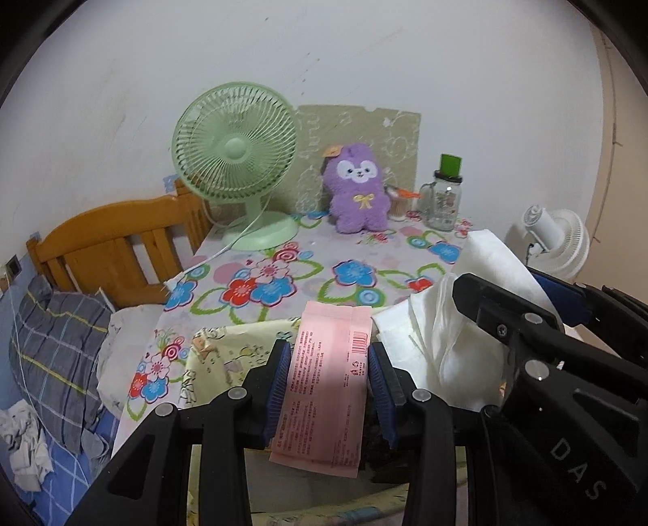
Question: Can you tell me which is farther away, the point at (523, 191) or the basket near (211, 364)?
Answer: The point at (523, 191)

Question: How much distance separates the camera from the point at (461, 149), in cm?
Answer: Approximately 56.7 cm

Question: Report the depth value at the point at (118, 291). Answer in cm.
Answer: Approximately 65.4 cm

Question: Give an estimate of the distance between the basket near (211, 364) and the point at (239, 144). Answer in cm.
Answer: Approximately 31.3 cm

